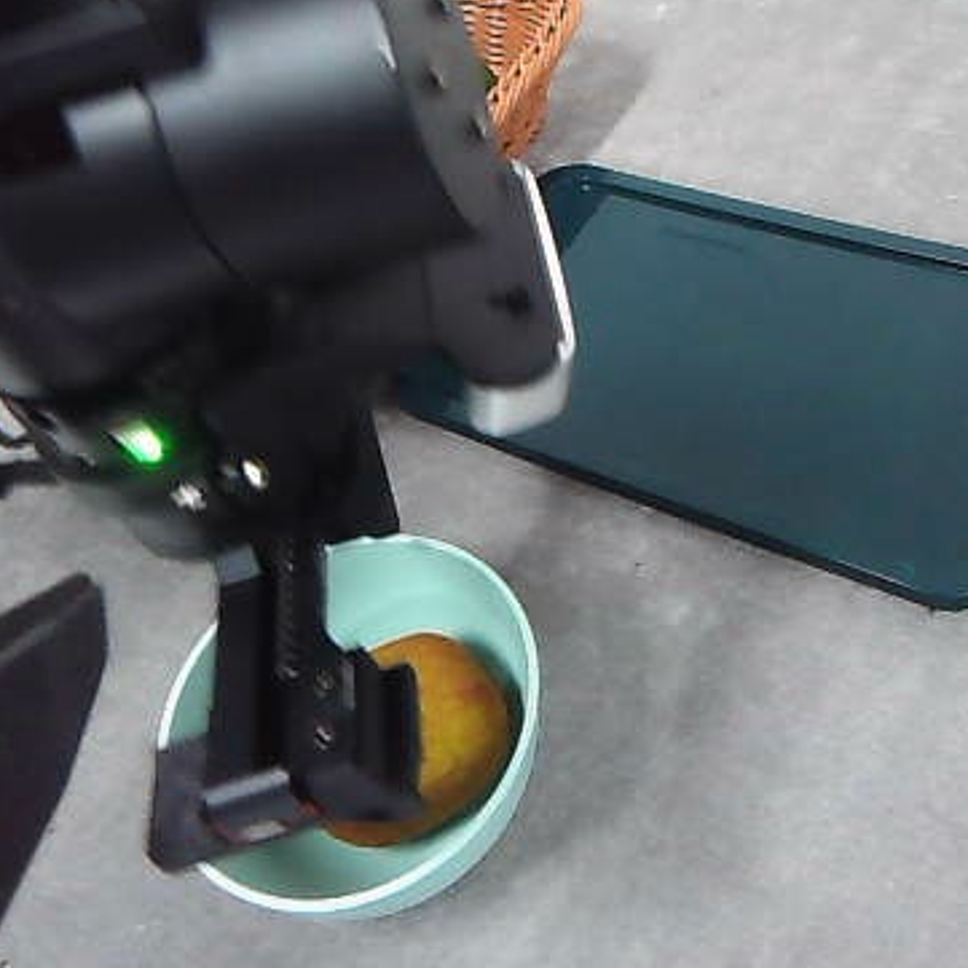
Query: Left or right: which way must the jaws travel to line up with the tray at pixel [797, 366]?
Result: right
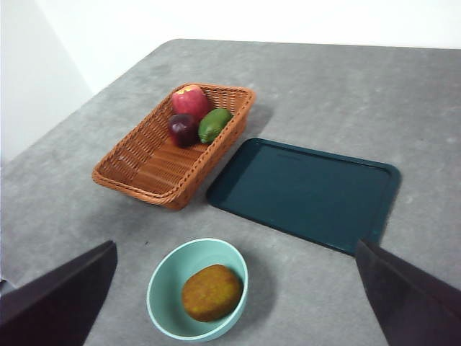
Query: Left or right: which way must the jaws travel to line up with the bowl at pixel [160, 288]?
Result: left
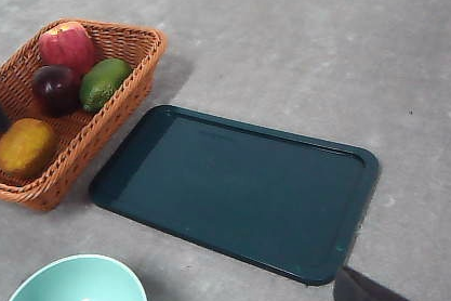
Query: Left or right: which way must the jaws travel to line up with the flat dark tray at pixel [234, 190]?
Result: right
